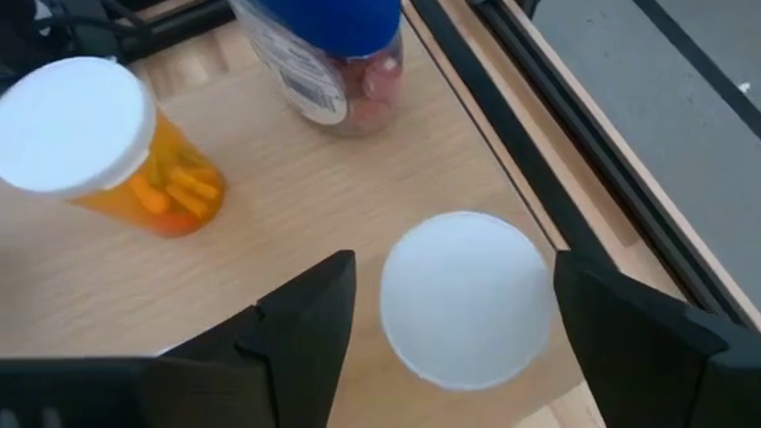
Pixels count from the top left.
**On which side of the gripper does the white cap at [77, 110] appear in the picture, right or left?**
left

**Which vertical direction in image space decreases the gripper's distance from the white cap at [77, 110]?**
up

